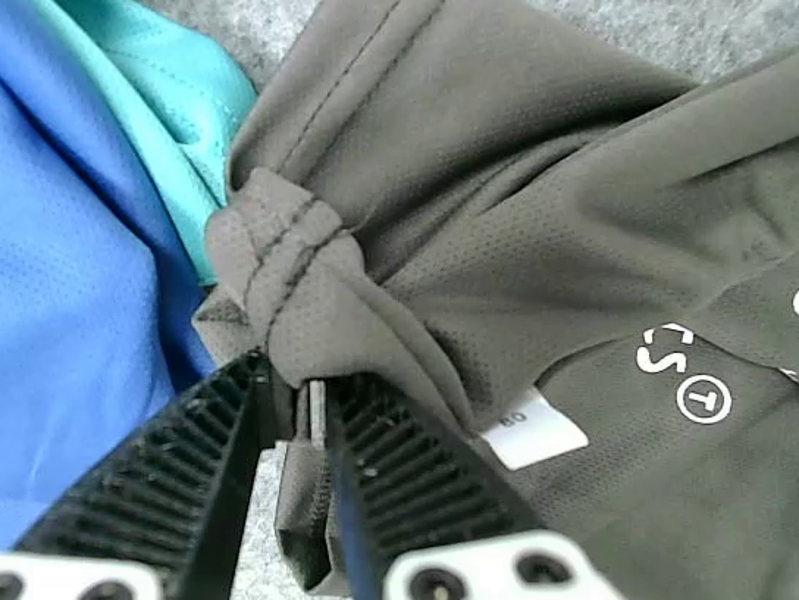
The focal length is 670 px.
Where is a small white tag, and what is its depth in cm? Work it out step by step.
Position in the image: (533, 434)
Edges: (507, 467), (560, 414)
Size in pixels = √((560 - 507)² + (467 - 414)²) = 75 px
Actual size ≈ 1.7 cm
Depth = focal length × actual size / size in pixels = 670 × 1.7 / 75 = 15.2 cm
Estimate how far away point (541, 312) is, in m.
0.139
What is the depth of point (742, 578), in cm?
16.1
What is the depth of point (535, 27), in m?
0.126
